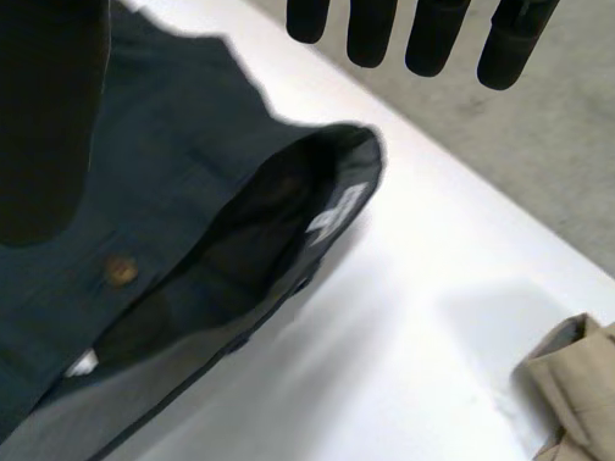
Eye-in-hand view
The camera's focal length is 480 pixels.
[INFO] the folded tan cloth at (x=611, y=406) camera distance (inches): 12
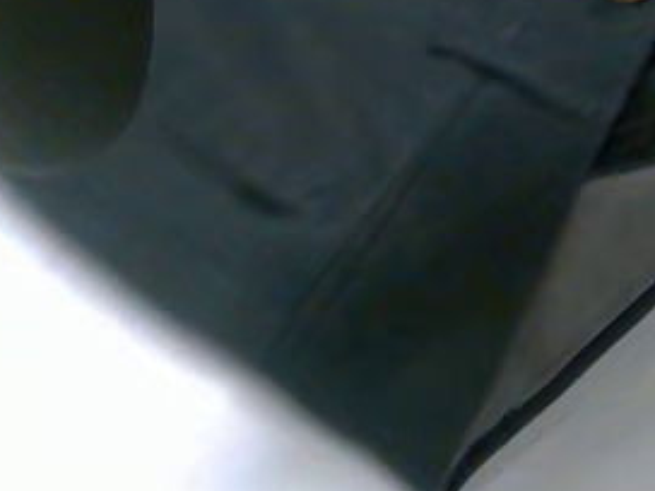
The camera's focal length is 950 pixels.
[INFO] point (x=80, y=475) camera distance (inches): 7
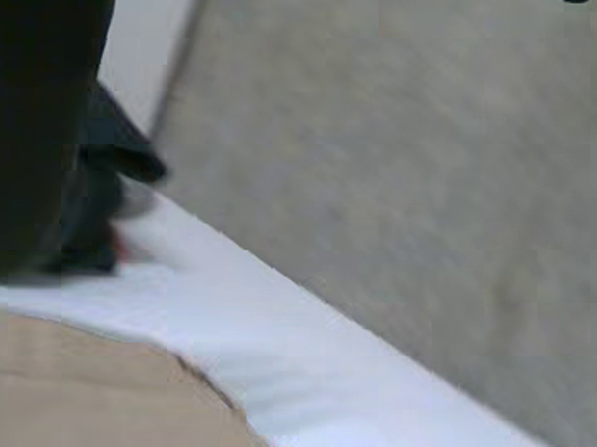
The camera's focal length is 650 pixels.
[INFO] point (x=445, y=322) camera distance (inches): 27
